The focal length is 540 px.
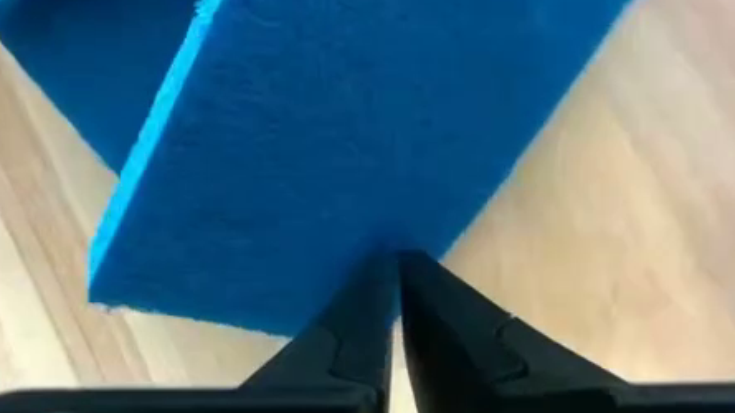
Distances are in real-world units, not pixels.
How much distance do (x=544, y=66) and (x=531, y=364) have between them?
0.171 feet

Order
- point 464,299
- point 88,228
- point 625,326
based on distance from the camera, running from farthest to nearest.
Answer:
point 88,228, point 625,326, point 464,299

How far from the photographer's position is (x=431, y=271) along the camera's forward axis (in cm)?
9.4

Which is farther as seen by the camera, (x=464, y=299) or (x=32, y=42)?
(x=32, y=42)

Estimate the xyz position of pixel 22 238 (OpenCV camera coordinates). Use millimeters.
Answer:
(-102, 9, 155)

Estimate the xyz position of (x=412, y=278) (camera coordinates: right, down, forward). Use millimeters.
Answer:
(7, 12, 93)

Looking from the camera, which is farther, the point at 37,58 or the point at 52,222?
the point at 52,222

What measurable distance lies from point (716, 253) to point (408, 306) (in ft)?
0.194

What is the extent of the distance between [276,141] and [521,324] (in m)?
0.046

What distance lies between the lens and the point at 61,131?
147 millimetres

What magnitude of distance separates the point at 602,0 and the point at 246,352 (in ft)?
0.360

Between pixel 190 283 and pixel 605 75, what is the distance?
3.43 inches

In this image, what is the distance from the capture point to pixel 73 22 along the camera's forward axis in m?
0.109

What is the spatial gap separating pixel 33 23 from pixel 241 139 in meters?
0.061

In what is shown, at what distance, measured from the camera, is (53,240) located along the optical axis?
0.152m

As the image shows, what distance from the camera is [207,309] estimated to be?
0.097 m

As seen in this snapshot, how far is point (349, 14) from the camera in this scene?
0.079m

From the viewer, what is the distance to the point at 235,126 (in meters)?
0.083

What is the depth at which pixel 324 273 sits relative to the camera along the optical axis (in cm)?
10.1

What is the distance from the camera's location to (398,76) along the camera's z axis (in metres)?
0.086

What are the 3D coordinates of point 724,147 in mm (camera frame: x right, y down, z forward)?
(65, -11, 99)

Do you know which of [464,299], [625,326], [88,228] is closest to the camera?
[464,299]

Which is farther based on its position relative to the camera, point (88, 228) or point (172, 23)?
point (88, 228)
